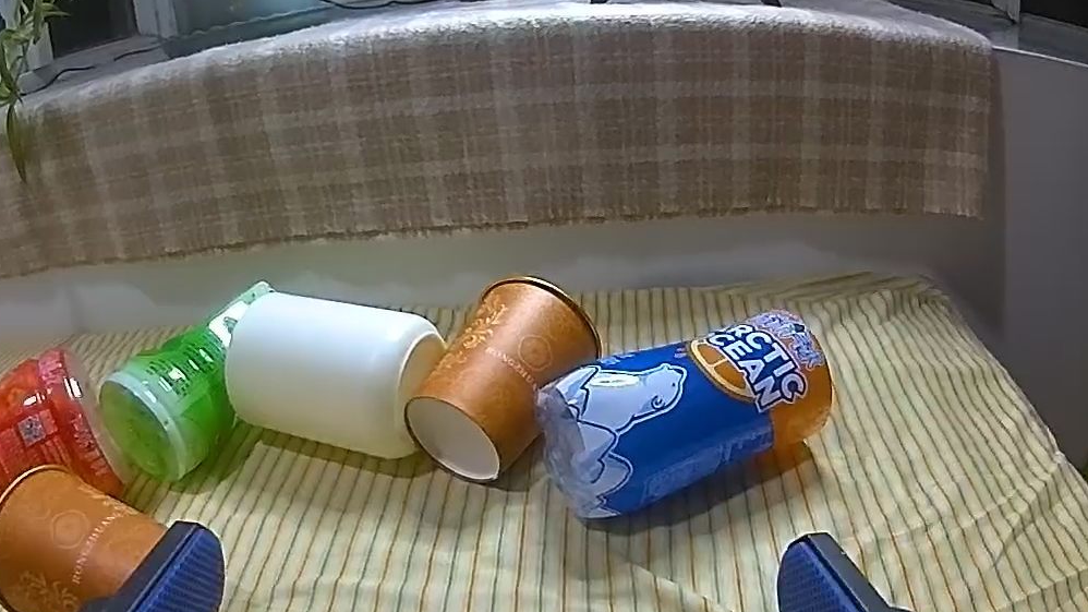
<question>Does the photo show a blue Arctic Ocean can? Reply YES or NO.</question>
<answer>YES</answer>
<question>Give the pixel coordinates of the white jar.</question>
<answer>(x=330, y=374)</answer>
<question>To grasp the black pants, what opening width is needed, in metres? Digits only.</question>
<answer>No black pants visible</answer>
